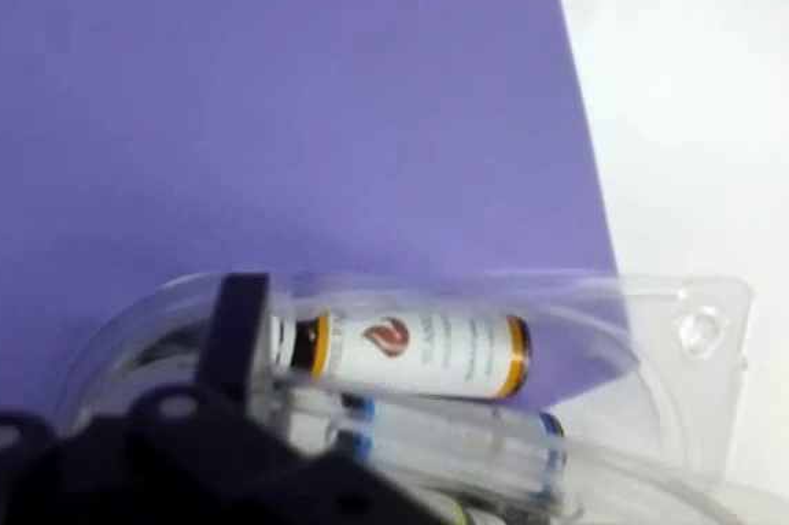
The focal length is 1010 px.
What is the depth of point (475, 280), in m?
0.277
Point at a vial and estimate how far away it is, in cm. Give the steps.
Position in the image: (453, 355)
Endpoints: (400, 391), (401, 310)
Apparent size = √((401 - 400)² + (391 - 310)²) = 81 px
Actual size ≈ 2.1 cm
Depth = focal length × actual size / apparent size = 1010 × 2.1 / 81 = 26.2 cm
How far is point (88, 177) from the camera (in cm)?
23.9
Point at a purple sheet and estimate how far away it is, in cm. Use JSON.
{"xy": [14, 8], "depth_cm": 22.5}
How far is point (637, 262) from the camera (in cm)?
29.4
